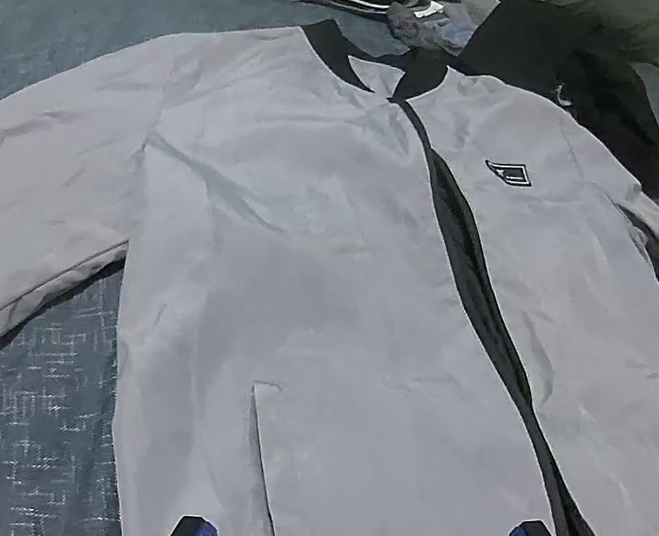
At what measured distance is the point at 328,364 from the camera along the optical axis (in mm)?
274

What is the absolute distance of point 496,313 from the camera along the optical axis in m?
0.345

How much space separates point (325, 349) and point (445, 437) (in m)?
0.079

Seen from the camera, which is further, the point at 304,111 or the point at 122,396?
the point at 304,111

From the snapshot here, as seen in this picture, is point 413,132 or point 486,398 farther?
point 413,132

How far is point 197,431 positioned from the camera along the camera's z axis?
22.5 cm

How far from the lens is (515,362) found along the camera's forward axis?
0.322 m

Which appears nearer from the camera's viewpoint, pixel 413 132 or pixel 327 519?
pixel 327 519

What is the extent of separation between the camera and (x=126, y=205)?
298 millimetres

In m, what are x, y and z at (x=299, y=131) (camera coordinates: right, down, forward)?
(-0.022, -0.102, 0.387)

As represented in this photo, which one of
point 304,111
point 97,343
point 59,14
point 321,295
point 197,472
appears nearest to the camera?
point 197,472

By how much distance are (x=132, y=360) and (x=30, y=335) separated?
0.065 metres

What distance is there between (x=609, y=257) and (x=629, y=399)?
5.89 inches

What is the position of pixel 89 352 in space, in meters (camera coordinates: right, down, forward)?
(-0.123, 0.038, 0.252)

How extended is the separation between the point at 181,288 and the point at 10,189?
0.431 feet

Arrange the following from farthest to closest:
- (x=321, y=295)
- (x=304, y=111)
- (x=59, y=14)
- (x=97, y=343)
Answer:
(x=59, y=14) → (x=304, y=111) → (x=321, y=295) → (x=97, y=343)

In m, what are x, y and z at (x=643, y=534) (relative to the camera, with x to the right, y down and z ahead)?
(0.188, 0.150, 0.248)

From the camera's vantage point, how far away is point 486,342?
0.324 metres

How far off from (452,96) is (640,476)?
1.351 ft

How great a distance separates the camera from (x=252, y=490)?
215 mm

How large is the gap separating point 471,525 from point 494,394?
8.5 cm

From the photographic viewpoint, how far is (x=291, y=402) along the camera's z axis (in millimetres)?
251

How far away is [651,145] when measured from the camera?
57.0 cm
